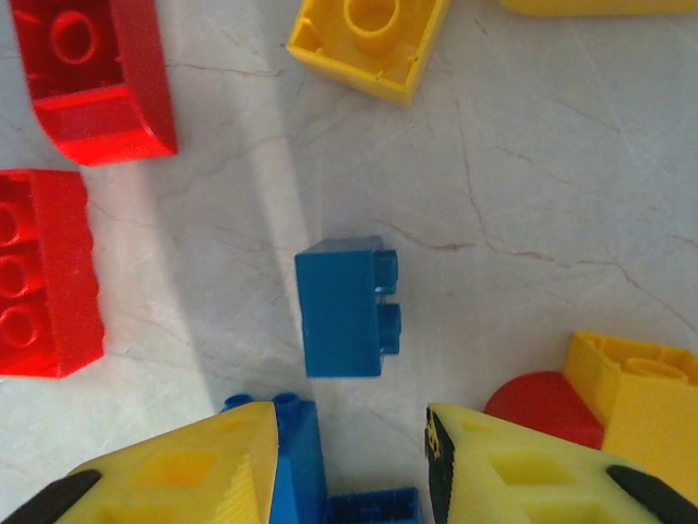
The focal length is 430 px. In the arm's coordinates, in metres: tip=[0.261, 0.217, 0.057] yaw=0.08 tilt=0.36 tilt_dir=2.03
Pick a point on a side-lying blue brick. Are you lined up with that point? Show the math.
Side-lying blue brick: pixel (347, 308)
Going straight down, the gripper lands at: (369, 355)
Offset right in the picture ≈ -0.002 m
Offset up in the picture ≈ 0.022 m
Picture right, in the arm's axes = (cos(yaw), sin(yaw)) = (cos(0.08), sin(0.08)) = (0.997, 0.080)
Picture up, in the arm's axes = (-sin(yaw), cos(yaw)) = (-0.080, 0.997)
Move = offset right * picture right + offset up * picture up = -0.002 * (0.997, 0.080) + 0.022 * (-0.080, 0.997) = (-0.004, 0.022) m
New position = tip + move = (0.261, 0.217) + (-0.004, 0.022) = (0.257, 0.239) m
Distance to move = sqrt((-0.004)^2 + 0.022^2) = 0.022 m
Lined up (within 0.02 m)? 0.022 >= 0.02, so no
